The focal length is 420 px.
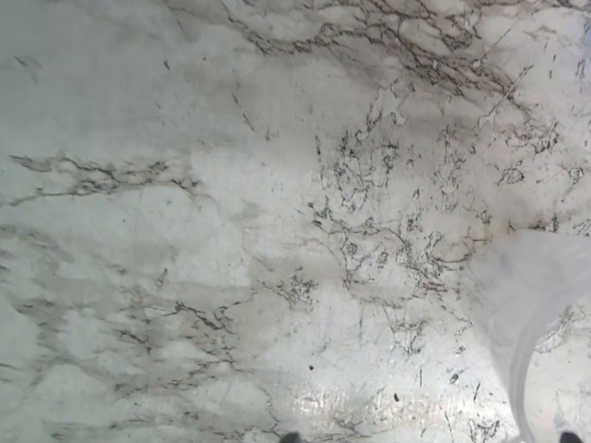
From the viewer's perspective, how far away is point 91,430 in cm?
28.1

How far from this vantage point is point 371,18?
22.8 centimetres

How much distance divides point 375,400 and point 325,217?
0.104 metres

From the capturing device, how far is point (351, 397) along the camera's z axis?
246 millimetres

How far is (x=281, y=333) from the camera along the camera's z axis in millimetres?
252

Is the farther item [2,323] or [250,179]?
[2,323]

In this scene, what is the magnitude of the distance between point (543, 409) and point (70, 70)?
1.042ft

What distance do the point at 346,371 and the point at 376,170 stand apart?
110mm

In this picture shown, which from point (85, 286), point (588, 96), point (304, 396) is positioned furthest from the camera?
point (85, 286)

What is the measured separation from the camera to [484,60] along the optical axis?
0.705 feet

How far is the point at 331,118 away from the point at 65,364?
196 mm

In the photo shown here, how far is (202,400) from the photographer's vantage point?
26.6cm

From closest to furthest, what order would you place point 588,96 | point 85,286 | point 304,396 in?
point 588,96
point 304,396
point 85,286

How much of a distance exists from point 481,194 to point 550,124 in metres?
0.055

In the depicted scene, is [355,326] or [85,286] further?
[85,286]

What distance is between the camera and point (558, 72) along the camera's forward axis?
205mm

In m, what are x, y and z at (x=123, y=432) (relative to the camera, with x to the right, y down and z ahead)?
(-0.090, 0.112, 0.277)

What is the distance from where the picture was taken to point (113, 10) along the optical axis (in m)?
0.260

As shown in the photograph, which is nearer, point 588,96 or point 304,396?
point 588,96

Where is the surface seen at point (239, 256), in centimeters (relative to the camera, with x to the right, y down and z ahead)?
(-2.7, 1.8, 25.4)

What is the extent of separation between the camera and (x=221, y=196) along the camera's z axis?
0.254 meters

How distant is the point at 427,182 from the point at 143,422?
205 mm

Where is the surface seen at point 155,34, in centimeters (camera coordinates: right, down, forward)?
(-6.9, -9.4, 25.5)
